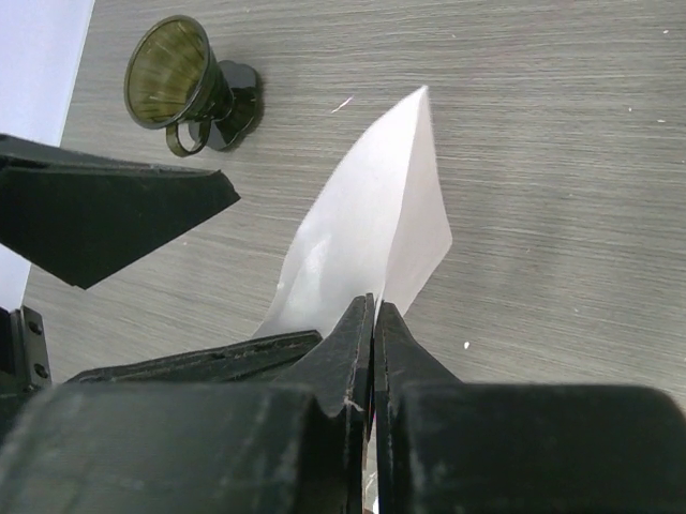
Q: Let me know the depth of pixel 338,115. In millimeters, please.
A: 427 mm.
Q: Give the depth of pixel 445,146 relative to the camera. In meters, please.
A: 0.371 m.
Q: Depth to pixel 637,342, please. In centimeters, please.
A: 28.7 cm.
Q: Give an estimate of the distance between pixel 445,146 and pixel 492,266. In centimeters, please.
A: 10.6 cm.
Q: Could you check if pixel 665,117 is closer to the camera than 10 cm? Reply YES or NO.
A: NO.
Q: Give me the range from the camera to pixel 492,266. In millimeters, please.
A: 340 mm.
